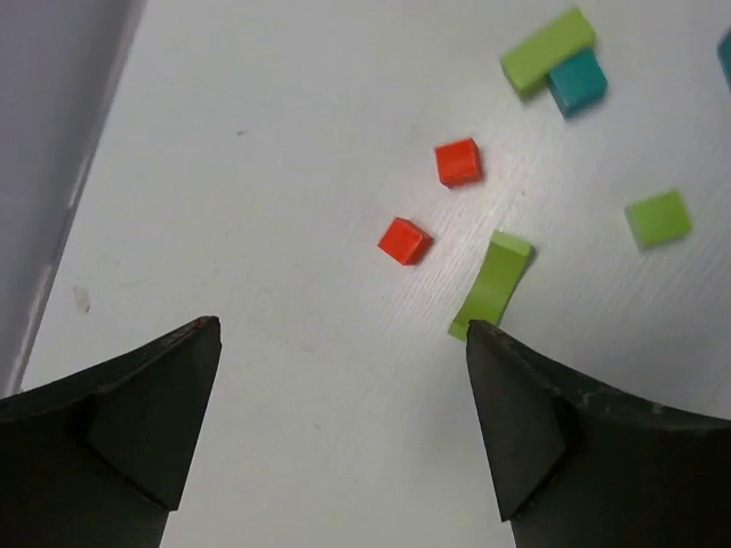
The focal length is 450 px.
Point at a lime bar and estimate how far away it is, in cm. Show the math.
Location: (569, 34)
Edges: (535, 32), (558, 64)
Apparent span = √((558 - 535)² + (64 - 32)²) = 39 px
True span ≈ 2.4 cm
Depth = focal length × true span / apparent span = 450 × 2.4 / 39 = 27.7 cm
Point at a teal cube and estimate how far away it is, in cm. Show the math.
Location: (577, 80)
Edges: (565, 61), (590, 104)
Apparent span = √((590 - 565)² + (104 - 61)²) = 50 px
True span ≈ 3.0 cm
Depth = focal length × true span / apparent span = 450 × 3.0 / 50 = 27.0 cm
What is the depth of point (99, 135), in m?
0.459
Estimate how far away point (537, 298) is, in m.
0.298
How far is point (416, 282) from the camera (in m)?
0.331
